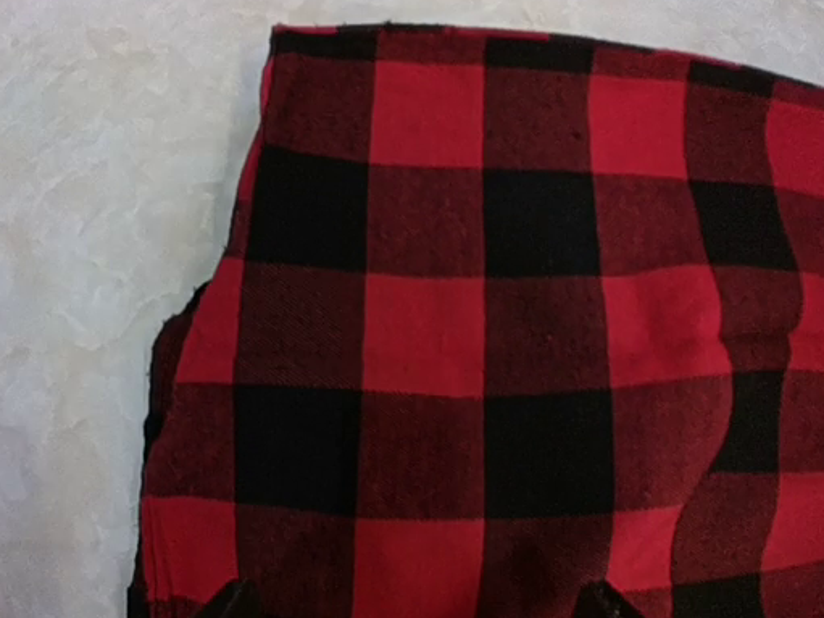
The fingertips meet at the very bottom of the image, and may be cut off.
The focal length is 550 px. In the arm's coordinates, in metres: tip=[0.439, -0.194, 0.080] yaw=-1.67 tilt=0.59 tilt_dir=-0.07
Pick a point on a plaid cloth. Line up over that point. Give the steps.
Plaid cloth: at (560, 313)
Where the gripper would land: (421, 536)
Gap right in the picture ≈ 0.045 m
Gap up in the picture ≈ 0.070 m
Picture right, in the arm's axes = (cos(yaw), sin(yaw)) = (cos(-1.67), sin(-1.67)) = (-0.099, -0.995)
Picture up, in the arm's axes = (-sin(yaw), cos(yaw)) = (0.995, -0.099)
Move = gap right × picture right + gap up × picture up = 0.045 × (-0.099, -0.995) + 0.070 × (0.995, -0.099) = (0.065, -0.052) m
Target = tip + move = (0.439, -0.194) + (0.065, -0.052) = (0.504, -0.246) m
Distance to move = √(0.065² + (-0.052)²) = 0.083 m
Already lined up (within 0.02 m)? 0.083 ≥ 0.02, so no
